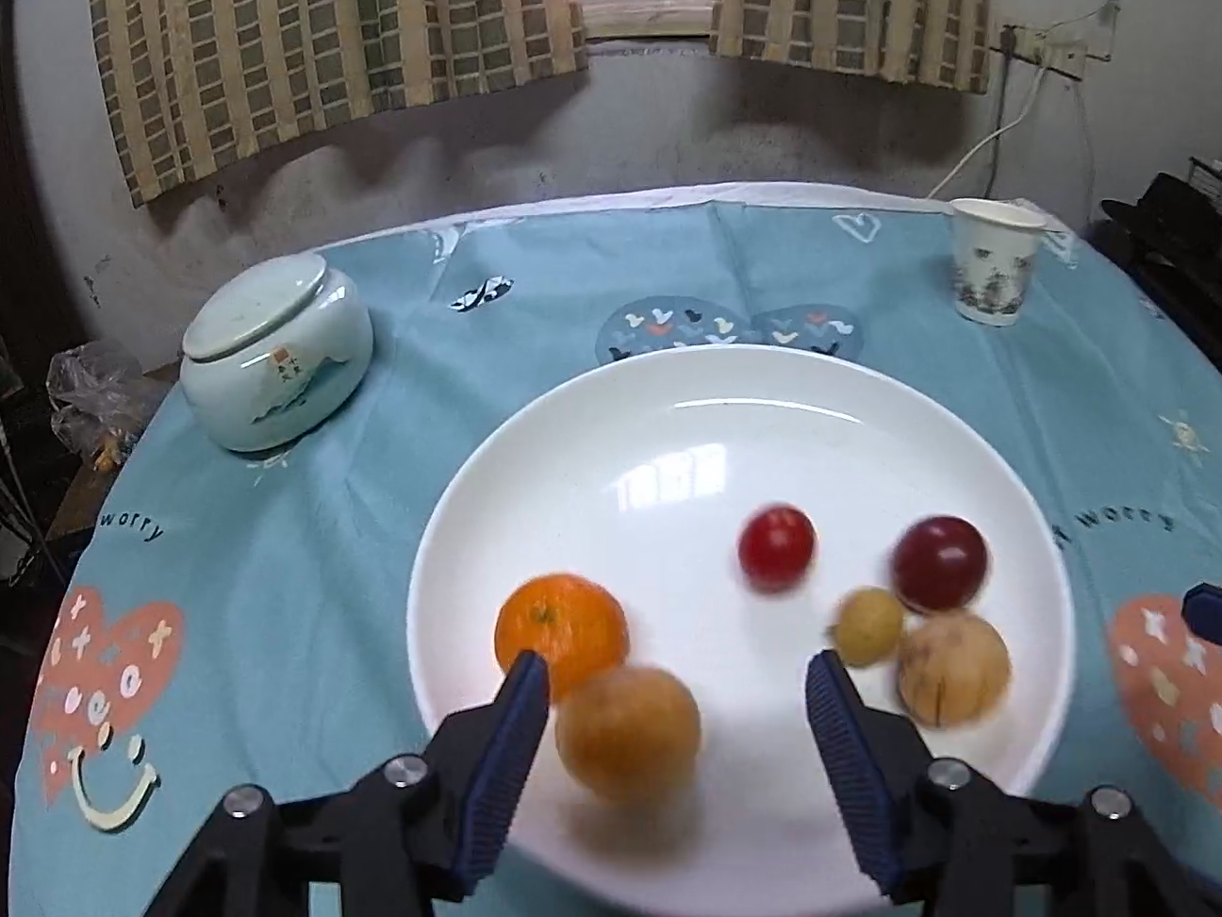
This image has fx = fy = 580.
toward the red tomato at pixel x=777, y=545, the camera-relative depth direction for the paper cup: closer
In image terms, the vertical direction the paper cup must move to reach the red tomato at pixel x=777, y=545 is down.
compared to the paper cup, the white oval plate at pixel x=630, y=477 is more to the left in this shot.
